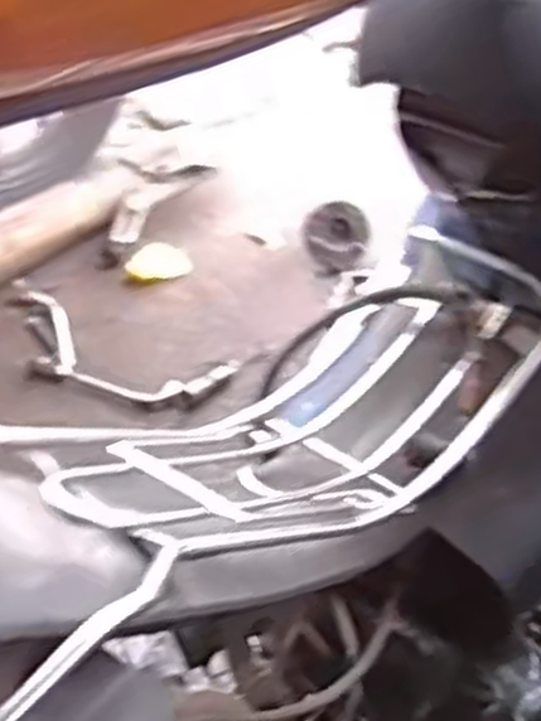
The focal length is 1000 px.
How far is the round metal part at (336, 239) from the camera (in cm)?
163.6
